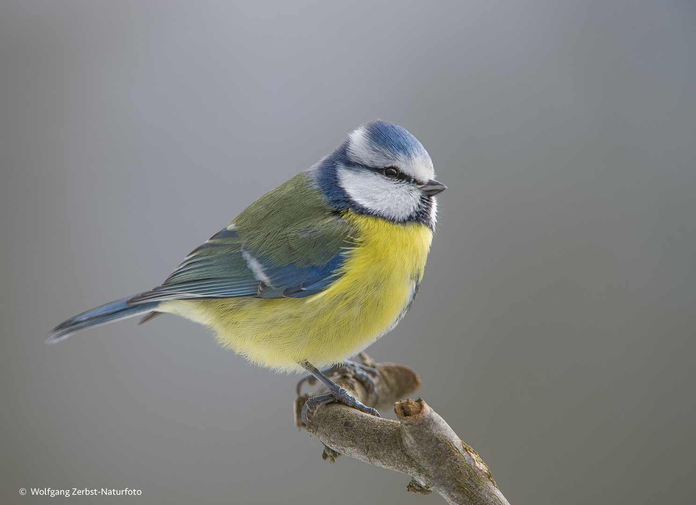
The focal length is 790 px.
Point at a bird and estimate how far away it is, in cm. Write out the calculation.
Pixel: (308, 261)
Edge pixels: (48, 342), (444, 185)
Apparent size = √((444 − 48)² + (342 − 185)²) = 426 px
True size ≈ 11.0 cm
Distance from the camera = focal length × true size / apparent size = 790 × 11.0 / 426 = 20.4 cm
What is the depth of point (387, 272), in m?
0.199
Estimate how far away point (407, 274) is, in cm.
20.3
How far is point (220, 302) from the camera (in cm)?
21.2
